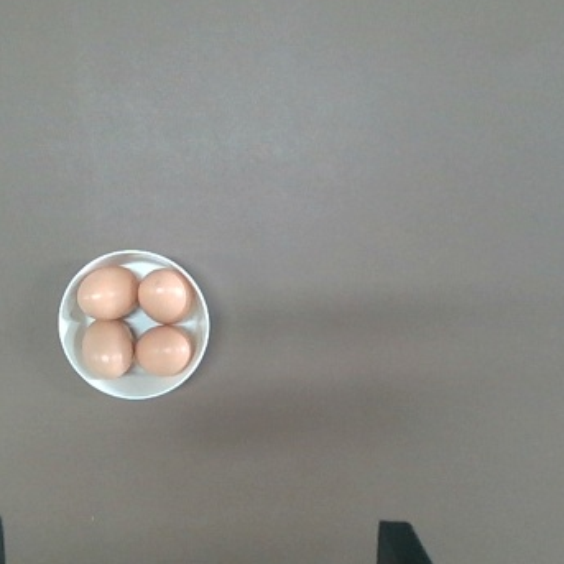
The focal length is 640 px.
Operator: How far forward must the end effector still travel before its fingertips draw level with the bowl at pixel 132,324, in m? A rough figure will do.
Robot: About 0.37 meters along the axis.
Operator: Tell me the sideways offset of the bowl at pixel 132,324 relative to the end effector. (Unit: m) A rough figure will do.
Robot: It comes to 0.07 meters left.
